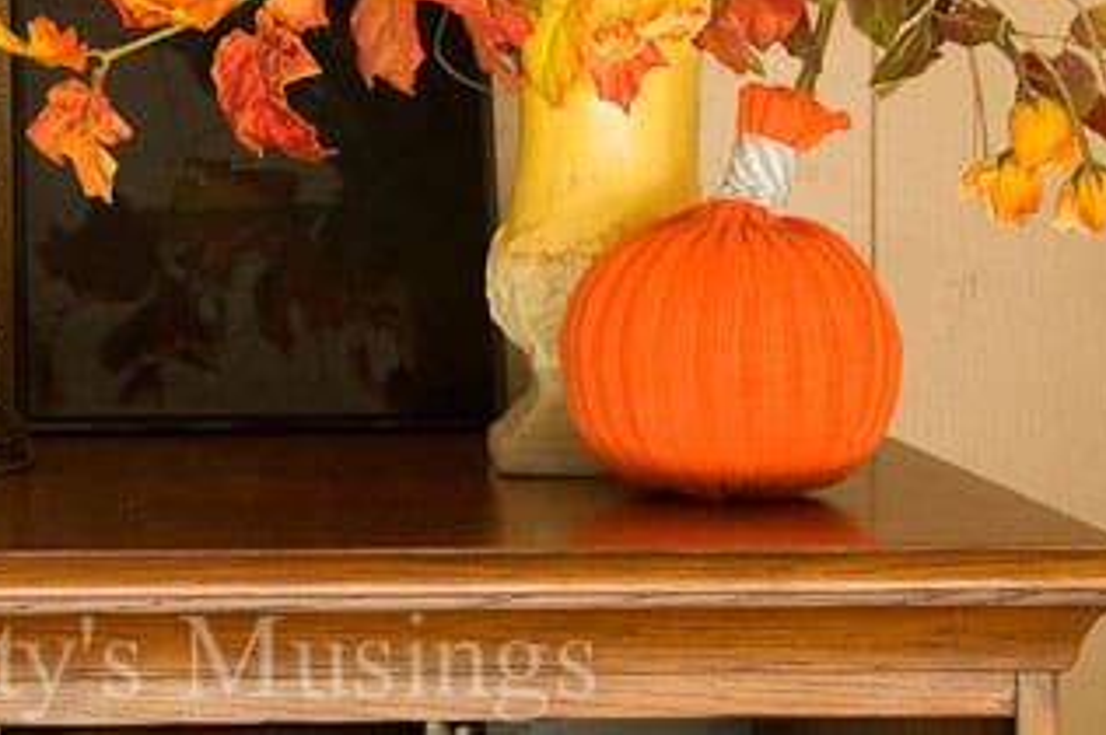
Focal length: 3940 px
Query: What is the depth value of the surface at (855, 400)?
A) 196 centimetres B) 365 centimetres
Result: A
Query: What's the range from the camera to the decorative gourd @ (736, 334)?
A) 277 centimetres B) 195 centimetres
Result: B
Query: How far into the scene is the surface at (243, 320), counting from the camera?
A) 348 centimetres B) 229 centimetres
Result: B
Query: Estimate depth: the cream ceramic vase.
A) 96 centimetres B) 142 centimetres C) 307 centimetres D) 209 centimetres
Result: D
Query: What's the z-distance of the surface at (782, 439) from the camera?
A) 58 centimetres B) 196 centimetres C) 87 centimetres D) 131 centimetres
Result: B
